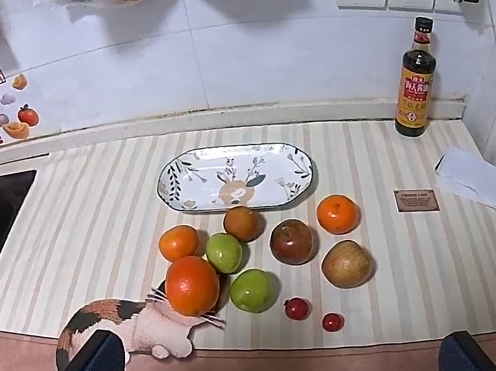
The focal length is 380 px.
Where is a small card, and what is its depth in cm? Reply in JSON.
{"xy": [416, 200], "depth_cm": 63.5}
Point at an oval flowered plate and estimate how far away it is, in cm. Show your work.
Position in the image: (175, 182)
Edges: (157, 182), (314, 175)
Size in the image = √((314 - 157)² + (182 - 175)²) = 157 px
Actual size ≈ 28.6 cm
Depth = focal length × actual size / size in the image = 380 × 28.6 / 157 = 69.2 cm
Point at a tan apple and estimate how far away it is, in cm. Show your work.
Position in the image: (347, 264)
Edges: (330, 283), (365, 248)
Size in the image = √((365 - 330)² + (283 - 248)²) = 49 px
Actual size ≈ 6.8 cm
Depth = focal length × actual size / size in the image = 380 × 6.8 / 49 = 52.7 cm
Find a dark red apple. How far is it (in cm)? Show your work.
Position in the image: (292, 242)
Edges: (269, 239), (318, 245)
Size in the image = √((318 - 269)² + (245 - 239)²) = 49 px
Actual size ≈ 7.1 cm
Depth = focal length × actual size / size in the image = 380 × 7.1 / 49 = 55.1 cm
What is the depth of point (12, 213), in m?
0.701
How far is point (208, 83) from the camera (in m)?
0.722
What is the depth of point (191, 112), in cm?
77.2
